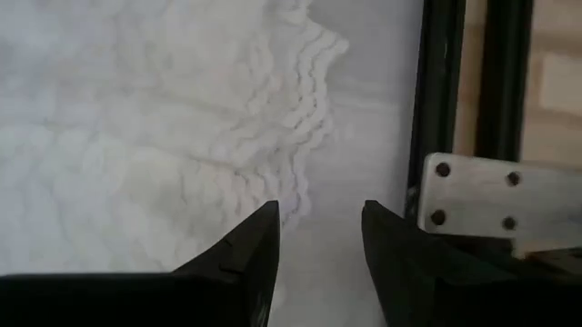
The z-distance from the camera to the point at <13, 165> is 15.0 centimetres.
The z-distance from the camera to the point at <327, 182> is 18.5 centimetres.
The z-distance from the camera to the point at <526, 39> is 19.8 centimetres.
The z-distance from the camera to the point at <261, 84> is 17.6 centimetres.
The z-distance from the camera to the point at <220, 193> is 17.1 centimetres.
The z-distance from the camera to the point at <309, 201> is 18.2 centimetres.
